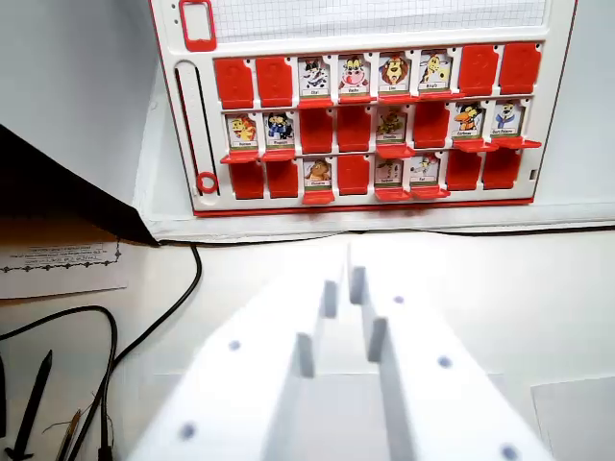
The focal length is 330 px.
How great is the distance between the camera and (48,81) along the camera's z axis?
22.6cm

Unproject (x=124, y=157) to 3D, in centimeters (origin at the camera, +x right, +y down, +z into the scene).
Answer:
(-17.9, -5.9, 32.5)

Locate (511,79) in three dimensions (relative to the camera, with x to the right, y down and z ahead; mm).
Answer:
(161, -110, 265)

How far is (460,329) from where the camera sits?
0.950 ft

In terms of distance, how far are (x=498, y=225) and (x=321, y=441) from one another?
0.244 meters

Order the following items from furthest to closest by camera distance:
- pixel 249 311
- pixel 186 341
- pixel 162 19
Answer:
1. pixel 186 341
2. pixel 162 19
3. pixel 249 311

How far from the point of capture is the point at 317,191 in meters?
0.309

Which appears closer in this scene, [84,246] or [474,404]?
[474,404]

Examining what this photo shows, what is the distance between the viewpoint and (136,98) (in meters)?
0.351

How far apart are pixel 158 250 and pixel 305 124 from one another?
7.43 inches

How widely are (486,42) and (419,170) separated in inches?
4.28

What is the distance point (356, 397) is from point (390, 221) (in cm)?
15.5

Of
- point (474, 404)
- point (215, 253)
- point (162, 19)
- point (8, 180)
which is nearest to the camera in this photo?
point (474, 404)

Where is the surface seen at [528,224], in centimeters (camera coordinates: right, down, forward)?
(20.5, 0.6, 31.3)

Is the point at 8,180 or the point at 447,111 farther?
the point at 8,180

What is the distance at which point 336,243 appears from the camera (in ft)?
1.052

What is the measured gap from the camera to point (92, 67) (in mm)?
277

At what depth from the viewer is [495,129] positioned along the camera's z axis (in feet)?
0.944

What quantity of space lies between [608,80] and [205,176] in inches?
16.03

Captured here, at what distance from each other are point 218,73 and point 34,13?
121 mm

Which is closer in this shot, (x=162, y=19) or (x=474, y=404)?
(x=474, y=404)

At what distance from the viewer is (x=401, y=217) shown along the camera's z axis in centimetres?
31.7

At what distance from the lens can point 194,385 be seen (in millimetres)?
55
